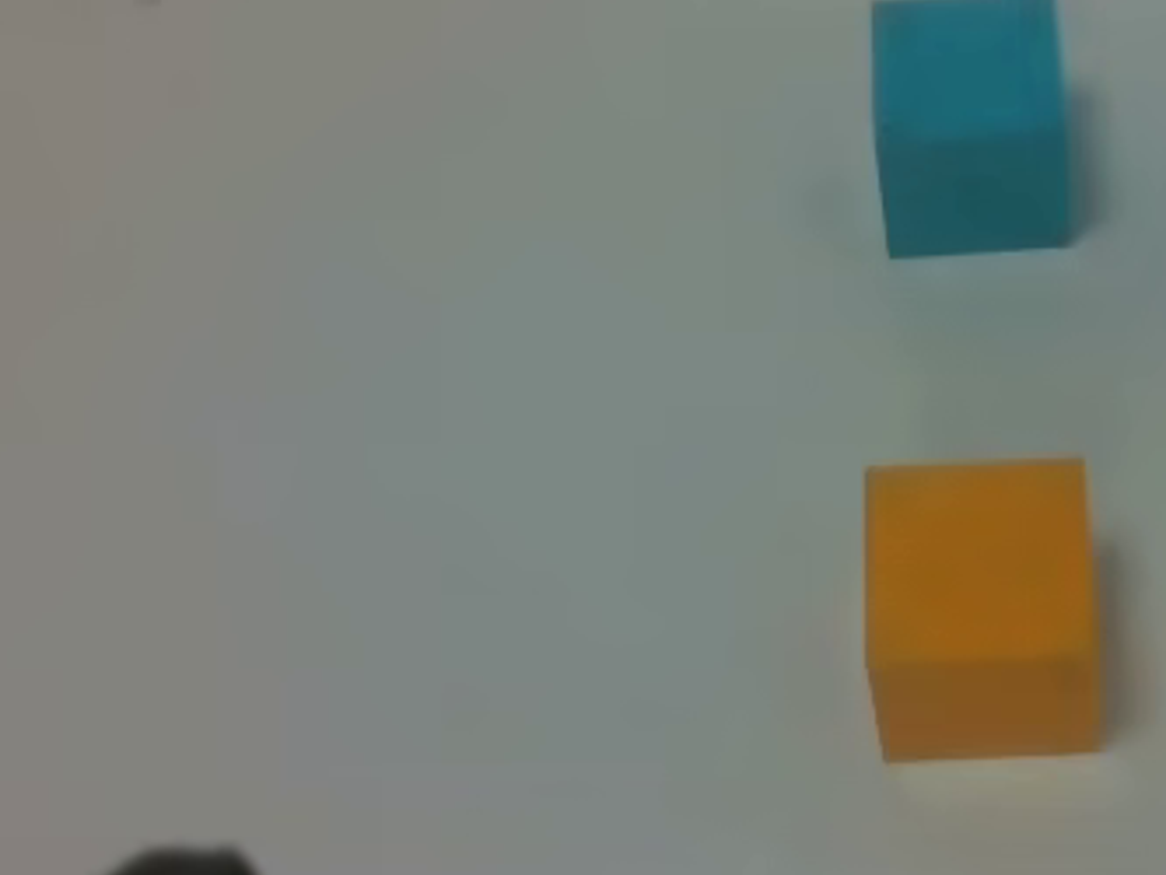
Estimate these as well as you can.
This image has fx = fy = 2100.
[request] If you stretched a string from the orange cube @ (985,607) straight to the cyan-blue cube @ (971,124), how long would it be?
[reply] 11.5 centimeters.
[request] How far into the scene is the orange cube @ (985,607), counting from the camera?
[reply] 36.4 centimeters.
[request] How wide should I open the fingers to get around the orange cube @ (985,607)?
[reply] 4.0 centimeters.
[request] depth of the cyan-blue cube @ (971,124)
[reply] 43.2 centimeters.
